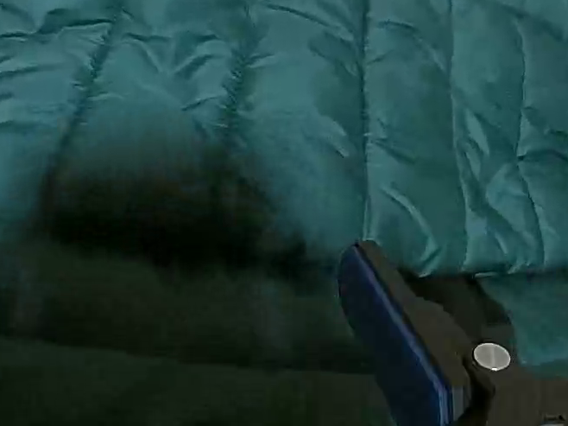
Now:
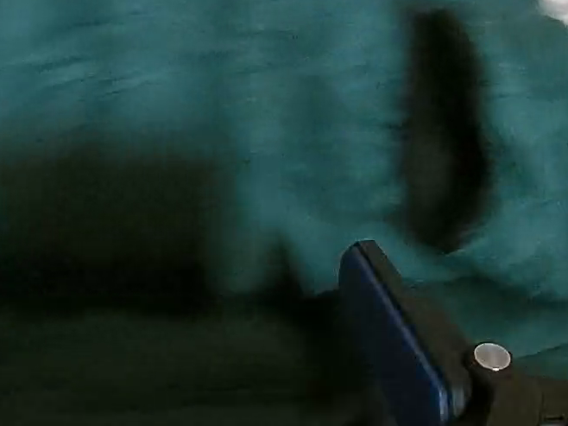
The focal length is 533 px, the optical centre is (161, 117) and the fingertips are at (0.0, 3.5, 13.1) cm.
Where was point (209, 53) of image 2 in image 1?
[333, 42]
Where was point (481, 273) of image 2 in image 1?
out of view
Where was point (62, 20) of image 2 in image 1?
[197, 0]
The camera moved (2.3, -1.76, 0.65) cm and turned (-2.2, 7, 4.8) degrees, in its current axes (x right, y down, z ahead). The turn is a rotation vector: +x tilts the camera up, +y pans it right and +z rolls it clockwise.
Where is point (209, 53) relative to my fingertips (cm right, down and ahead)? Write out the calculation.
Match in image 1: (333, 42)
Lens distortion: too large to triangulate
Depth ≈ 18.4 cm
Right of the camera = (x - centre x) × depth / focal length = (209 - 161) × 18.4 / 533 = 1.7 cm
Down from the camera = (y - centre y) × depth / focal length = (53 - 117) × 18.4 / 533 = -2.2 cm
Offset = (right, down, depth) - fingertips = (1.7, -2.2, 18.4) - (0.0, 3.5, 13.1) = (1.7, -5.7, 5.3) cm
If I closed now, would that point be between the fingertips? no
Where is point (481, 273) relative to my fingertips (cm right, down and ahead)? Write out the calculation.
Match in image 1: out of view, so can't triangulate
Depth ≈ 18.4 cm
Right of the camera ≈ 13.2 cm
Down from the camera ≈ 6.4 cm
Offset = (right, down, depth) - fingertips = (13.2, 6.4, 18.4) - (0.0, 3.5, 13.1) = (13.2, 2.9, 5.3) cm
If I closed now, would that point be between the fingertips? no
